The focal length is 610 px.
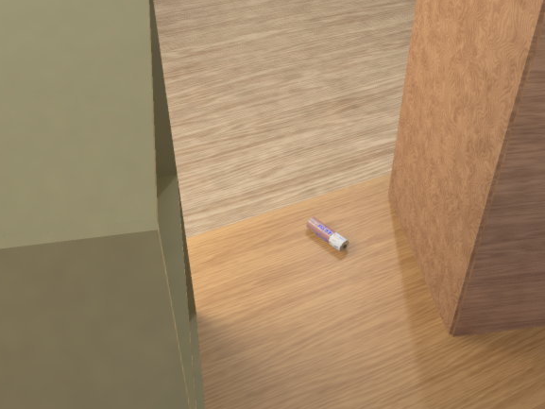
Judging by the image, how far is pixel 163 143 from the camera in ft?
1.886

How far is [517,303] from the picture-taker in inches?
27.05

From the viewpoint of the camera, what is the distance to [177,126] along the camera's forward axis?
86.62 inches

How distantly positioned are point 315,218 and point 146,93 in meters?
0.558

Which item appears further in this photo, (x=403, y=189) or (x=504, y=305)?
(x=403, y=189)

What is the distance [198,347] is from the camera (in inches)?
27.48

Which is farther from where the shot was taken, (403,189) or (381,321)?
(403,189)

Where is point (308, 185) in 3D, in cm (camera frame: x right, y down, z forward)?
(11.5, -6.0, 192.9)

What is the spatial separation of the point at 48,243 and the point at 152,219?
0.038m

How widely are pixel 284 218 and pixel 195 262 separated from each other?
147mm

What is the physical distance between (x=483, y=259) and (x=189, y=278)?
1.061 ft

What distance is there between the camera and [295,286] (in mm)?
775

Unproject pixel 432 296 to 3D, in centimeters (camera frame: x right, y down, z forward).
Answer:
(20.1, 11.5, 75.9)

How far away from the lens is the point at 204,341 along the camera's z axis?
0.712m

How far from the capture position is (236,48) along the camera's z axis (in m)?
2.675

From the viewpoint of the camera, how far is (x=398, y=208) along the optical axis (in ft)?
2.845
